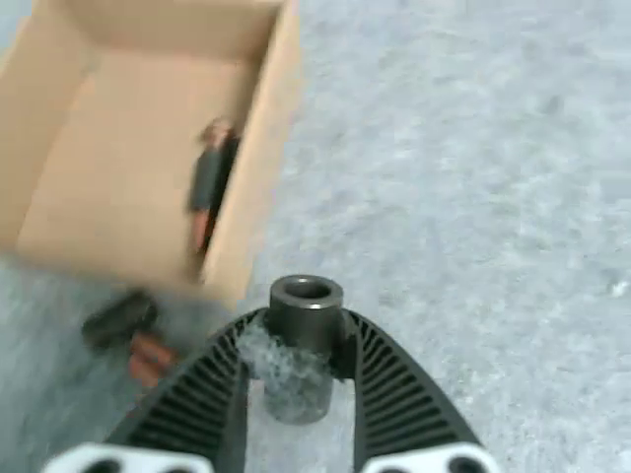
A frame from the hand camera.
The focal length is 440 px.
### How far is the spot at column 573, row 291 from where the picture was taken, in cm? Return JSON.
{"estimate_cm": 22.1}

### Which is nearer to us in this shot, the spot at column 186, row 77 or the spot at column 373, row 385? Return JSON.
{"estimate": "spot at column 373, row 385"}

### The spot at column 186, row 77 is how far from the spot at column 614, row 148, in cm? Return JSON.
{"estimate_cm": 25.5}

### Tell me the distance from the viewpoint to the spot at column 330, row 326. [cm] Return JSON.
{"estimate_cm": 11.0}

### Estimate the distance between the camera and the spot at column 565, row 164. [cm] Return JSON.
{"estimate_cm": 24.3}

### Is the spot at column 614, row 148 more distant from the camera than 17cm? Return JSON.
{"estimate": true}

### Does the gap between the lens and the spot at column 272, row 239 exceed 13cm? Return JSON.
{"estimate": true}

